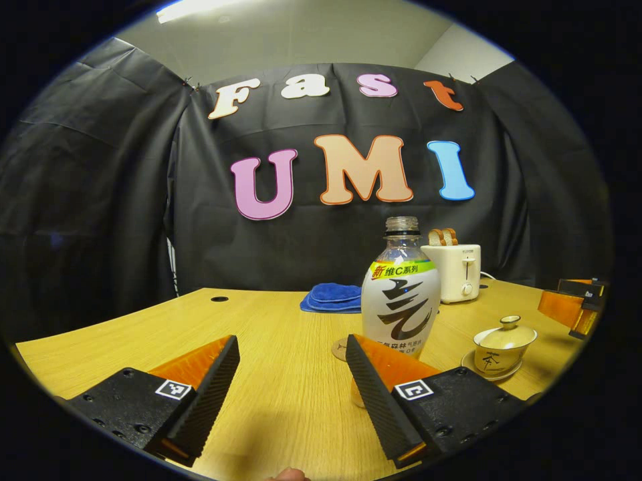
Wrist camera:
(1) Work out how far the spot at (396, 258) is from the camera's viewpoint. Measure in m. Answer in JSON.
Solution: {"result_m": 0.152}
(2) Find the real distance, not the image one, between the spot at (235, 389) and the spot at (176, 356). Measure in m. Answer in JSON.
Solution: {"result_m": 0.124}
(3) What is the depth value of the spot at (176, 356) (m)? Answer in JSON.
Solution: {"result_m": 0.217}
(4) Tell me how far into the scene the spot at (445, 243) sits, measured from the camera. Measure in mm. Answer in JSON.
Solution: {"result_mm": 532}
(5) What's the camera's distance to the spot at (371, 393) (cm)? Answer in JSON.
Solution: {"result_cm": 7.9}
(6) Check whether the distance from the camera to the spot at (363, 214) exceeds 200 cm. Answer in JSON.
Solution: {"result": false}
